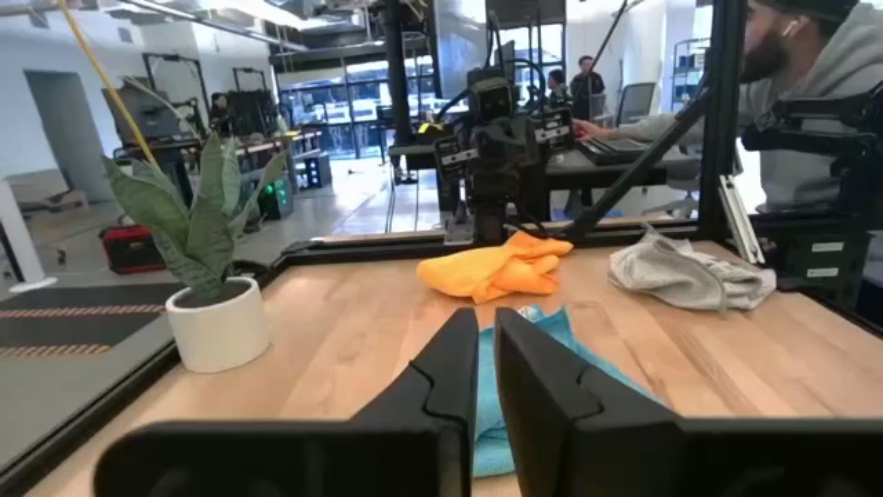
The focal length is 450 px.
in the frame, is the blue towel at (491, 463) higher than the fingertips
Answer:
No.
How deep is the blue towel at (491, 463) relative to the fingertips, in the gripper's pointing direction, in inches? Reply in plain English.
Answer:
Ignoring sideways offset, the blue towel at (491, 463) is ahead of the fingertips along the gripper's axis by 6.1 inches.
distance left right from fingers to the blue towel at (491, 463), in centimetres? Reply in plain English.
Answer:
The lateral shift required before the jaws line up with the blue towel at (491, 463) is 2.3 centimetres to the right.
